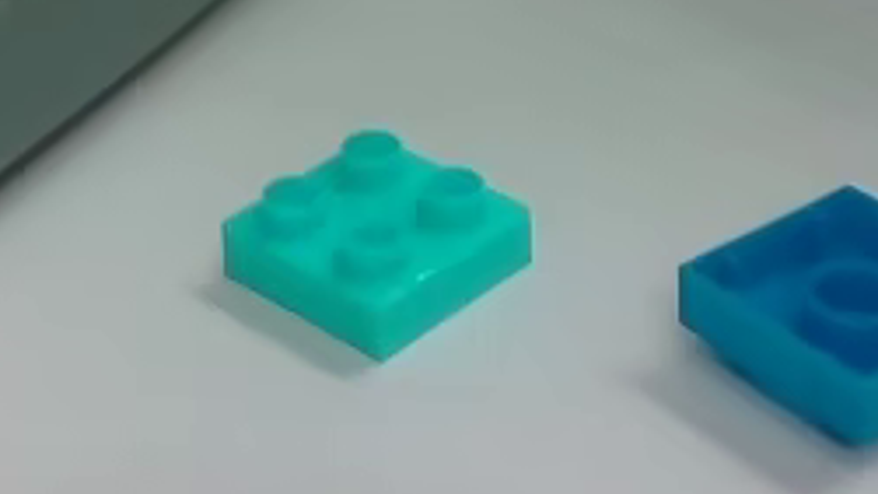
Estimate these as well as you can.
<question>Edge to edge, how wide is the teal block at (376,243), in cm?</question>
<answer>3.3 cm</answer>
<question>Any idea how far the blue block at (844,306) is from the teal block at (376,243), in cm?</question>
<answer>6.2 cm</answer>
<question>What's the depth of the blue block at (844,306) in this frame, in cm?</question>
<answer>27.8 cm</answer>
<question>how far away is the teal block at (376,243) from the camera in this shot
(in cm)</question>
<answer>29.1 cm</answer>
